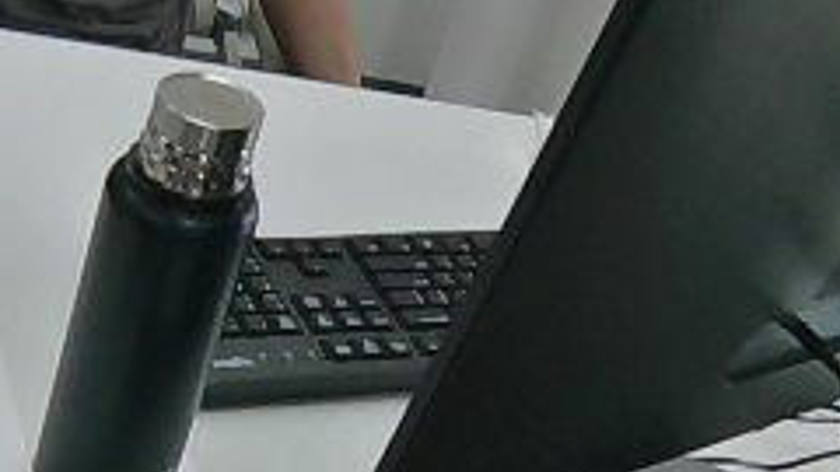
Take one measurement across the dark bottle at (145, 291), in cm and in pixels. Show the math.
Physical span ≈ 6.6 cm
Edge pixels: (80, 274), (222, 313)
Span in the image = √((222 − 80)² + (313 − 274)²) = 147 px
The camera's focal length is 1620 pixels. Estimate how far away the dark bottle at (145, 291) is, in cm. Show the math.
Distance = focal length × physical span / span in the image = 1620 × 6.6 / 147 = 72.7 cm
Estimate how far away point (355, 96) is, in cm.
125.2
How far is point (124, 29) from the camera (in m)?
1.496
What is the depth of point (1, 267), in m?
0.935
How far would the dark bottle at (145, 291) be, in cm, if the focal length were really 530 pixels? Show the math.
Distance = focal length × physical span / span in the image = 530 × 6.6 / 147 = 23.8 cm
